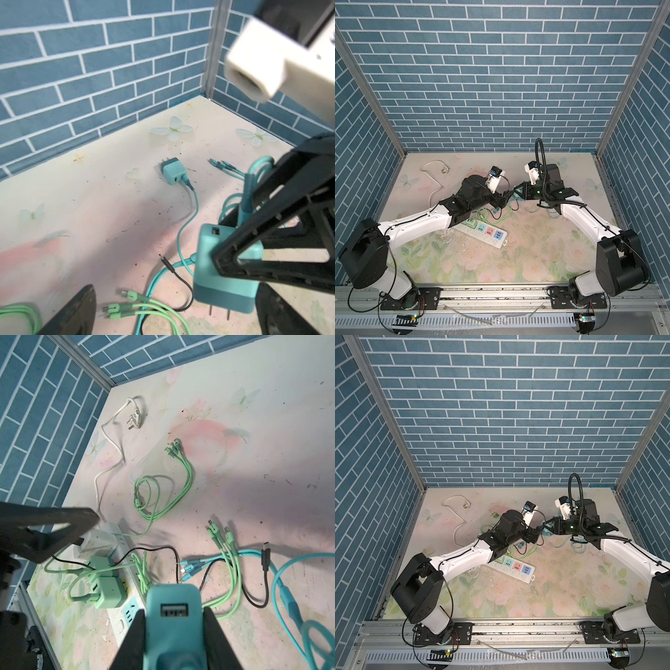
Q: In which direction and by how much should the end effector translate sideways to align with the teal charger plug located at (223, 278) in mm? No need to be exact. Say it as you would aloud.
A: Right thirty-three millimetres.
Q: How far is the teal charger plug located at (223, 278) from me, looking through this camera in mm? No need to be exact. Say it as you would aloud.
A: One hundred twenty millimetres.
